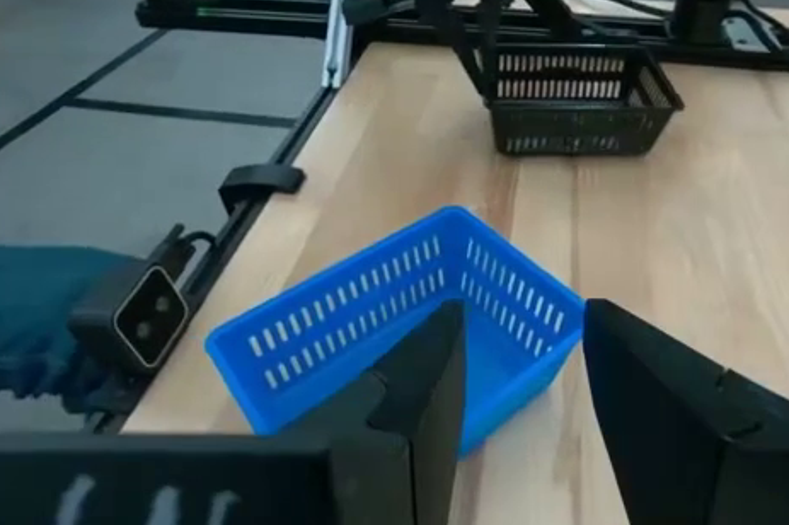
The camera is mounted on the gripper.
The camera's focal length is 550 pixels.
Question: How far is the black basket near [610, 120] displaced sideways from the gripper fingers? Answer in a sentence.
Answer: To line the gripper up with the black basket near [610, 120], it needs to move 93 millimetres to the right.

Question: How deep is the black basket near [610, 120] relative to the fingertips, in the gripper's pointing direction? Answer in a sentence.
Answer: Counting only the direction the gripper points, the black basket near [610, 120] is ahead of the jaw tips by 325 millimetres.

Question: How far ahead, along the approach direction, is the blue basket near [304, 343] from the gripper fingers? Answer in a sentence.
Answer: In the gripper's forward direction, the gap from the tips to the blue basket near [304, 343] measures 151 millimetres.

Question: Which way to the blue basket near [304, 343] from the tool tip, left or right? Answer in a sentence.
Answer: Relative to the end effector, the blue basket near [304, 343] falls on the left.

Question: State the up/down offset of the blue basket near [304, 343] from the gripper's pointing line in the tool frame. Answer in a sentence.
Answer: The vertical component of the blue basket near [304, 343]'s offset from the gripper axis, in the wrist image, is 102 millimetres down.

